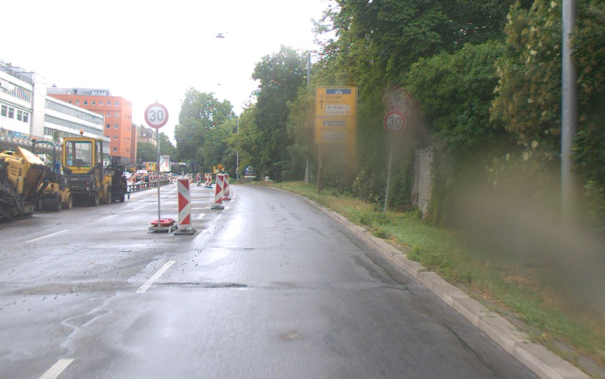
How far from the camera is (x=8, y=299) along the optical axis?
809 centimetres

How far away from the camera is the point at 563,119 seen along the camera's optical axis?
13.2 metres

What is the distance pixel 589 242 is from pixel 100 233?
1061 centimetres

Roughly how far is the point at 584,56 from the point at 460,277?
634 centimetres

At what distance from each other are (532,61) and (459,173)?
13.2 feet

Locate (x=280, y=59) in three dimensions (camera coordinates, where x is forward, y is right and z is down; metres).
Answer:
(68.43, -2.16, -12.23)

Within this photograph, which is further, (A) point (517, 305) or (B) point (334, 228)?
(B) point (334, 228)

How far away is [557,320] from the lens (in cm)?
645

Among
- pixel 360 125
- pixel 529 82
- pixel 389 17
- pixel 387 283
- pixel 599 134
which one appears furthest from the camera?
pixel 360 125

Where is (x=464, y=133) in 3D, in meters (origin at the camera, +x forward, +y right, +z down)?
(16.95, 3.94, -1.30)

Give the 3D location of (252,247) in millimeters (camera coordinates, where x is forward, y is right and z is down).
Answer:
(13384, -951, 1065)

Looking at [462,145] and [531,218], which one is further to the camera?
[462,145]

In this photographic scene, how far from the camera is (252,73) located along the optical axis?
70.3 m

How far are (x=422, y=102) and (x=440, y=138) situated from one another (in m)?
1.14

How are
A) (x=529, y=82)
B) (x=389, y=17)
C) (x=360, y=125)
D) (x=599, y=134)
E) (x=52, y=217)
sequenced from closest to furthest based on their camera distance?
(x=599, y=134), (x=529, y=82), (x=52, y=217), (x=389, y=17), (x=360, y=125)

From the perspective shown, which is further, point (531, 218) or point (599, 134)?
point (531, 218)

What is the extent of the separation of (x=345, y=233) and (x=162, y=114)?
5109 mm

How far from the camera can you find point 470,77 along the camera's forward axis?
16.2m

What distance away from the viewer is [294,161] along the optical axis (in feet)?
243

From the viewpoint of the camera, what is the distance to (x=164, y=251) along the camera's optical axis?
1259 cm

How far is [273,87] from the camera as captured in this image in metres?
69.9

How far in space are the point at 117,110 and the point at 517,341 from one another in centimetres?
1235

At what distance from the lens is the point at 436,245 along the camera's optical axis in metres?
12.6
